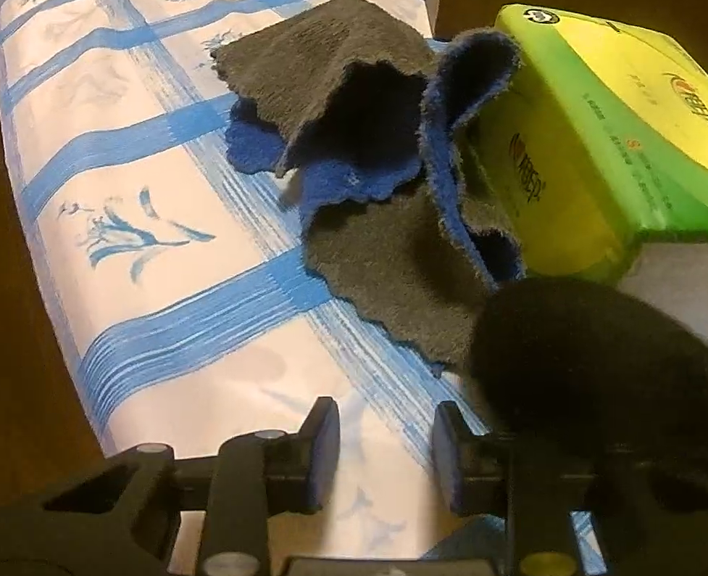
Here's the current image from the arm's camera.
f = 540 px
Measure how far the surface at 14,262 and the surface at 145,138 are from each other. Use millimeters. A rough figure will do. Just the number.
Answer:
762
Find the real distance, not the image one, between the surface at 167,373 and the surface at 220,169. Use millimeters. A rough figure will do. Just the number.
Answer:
104
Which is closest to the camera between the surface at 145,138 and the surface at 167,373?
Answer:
surface at 167,373
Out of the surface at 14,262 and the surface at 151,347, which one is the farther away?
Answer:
surface at 14,262
